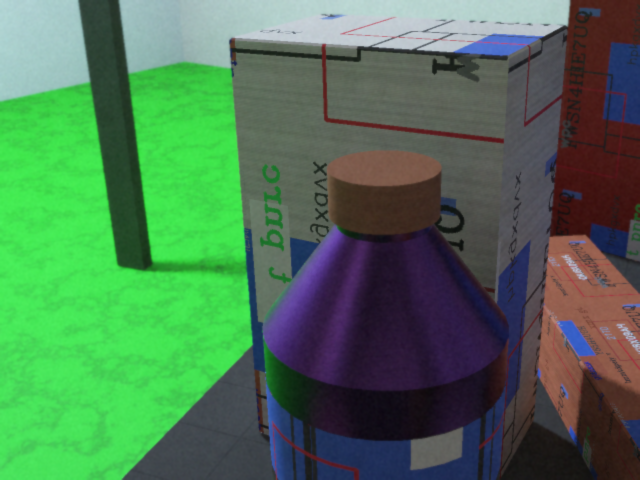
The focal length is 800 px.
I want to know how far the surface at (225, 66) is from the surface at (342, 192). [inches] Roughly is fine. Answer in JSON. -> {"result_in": 169}
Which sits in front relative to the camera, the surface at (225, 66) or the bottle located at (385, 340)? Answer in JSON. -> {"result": "bottle located at (385, 340)"}
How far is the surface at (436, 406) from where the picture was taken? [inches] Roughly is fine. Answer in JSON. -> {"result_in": 8}
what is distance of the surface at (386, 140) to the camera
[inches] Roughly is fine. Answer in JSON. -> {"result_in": 11}
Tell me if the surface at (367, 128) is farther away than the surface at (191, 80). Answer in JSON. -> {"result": false}
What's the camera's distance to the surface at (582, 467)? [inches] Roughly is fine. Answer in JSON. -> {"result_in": 13}
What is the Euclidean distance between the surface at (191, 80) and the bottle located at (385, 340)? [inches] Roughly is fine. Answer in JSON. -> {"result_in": 158}
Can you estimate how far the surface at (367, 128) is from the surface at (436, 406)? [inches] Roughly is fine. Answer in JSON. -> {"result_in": 4}
